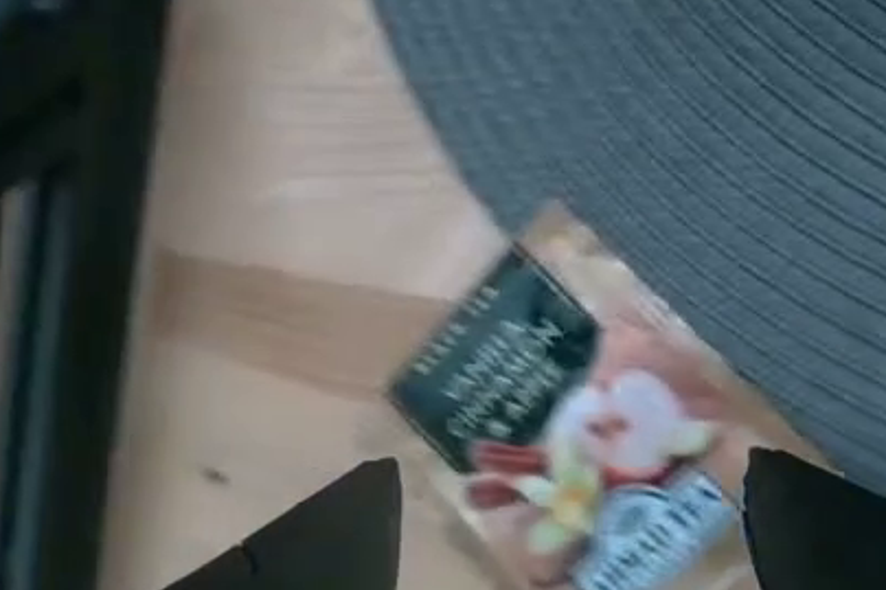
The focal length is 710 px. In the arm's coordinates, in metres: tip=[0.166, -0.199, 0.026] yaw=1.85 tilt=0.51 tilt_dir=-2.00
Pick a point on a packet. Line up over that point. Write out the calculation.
Packet: at (593, 424)
Where the gripper would land: (624, 435)
Error right in the picture ≈ -0.007 m
Error up in the picture ≈ 0.002 m
Picture right, in the arm's axes = (cos(yaw), sin(yaw)) = (cos(1.85), sin(1.85)) = (-0.276, 0.961)
Picture up, in the arm's axes = (-sin(yaw), cos(yaw)) = (-0.961, -0.276)
Move = error right * picture right + error up * picture up = -0.007 * (-0.276, 0.961) + 0.002 * (-0.961, -0.276) = (0.000, -0.007) m
New position = tip + move = (0.166, -0.199) + (0.000, -0.007) = (0.166, -0.206) m
Distance to move = sqrt(0.000^2 + (-0.007)^2) = 0.007 m
Lined up before the move (within 0.02 m)? 0.007 < 0.02, so yes
